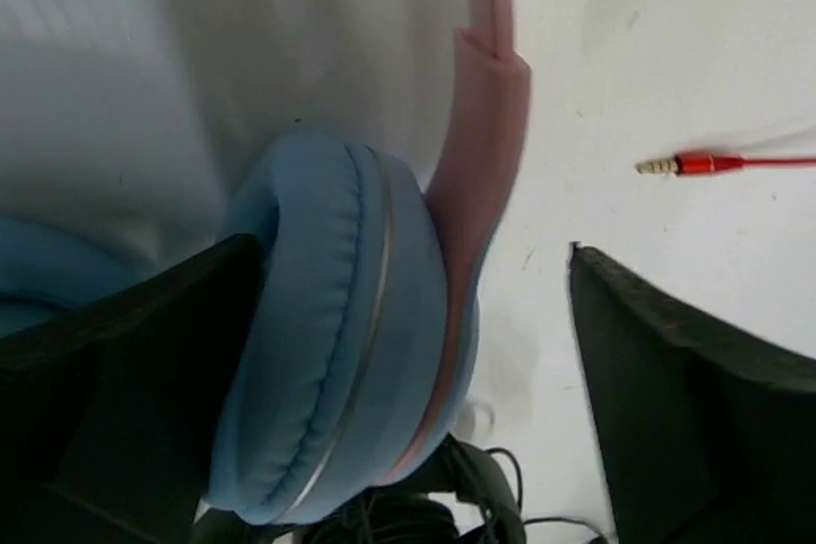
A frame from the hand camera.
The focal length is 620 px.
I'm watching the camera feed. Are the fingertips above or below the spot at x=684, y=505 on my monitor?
The fingertips appear above the spot at x=684, y=505 in the picture.

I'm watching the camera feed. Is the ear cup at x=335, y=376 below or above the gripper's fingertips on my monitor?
The ear cup at x=335, y=376 appears below the gripper's fingertips in the image.

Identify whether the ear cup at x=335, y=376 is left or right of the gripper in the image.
For the ear cup at x=335, y=376, it's left.

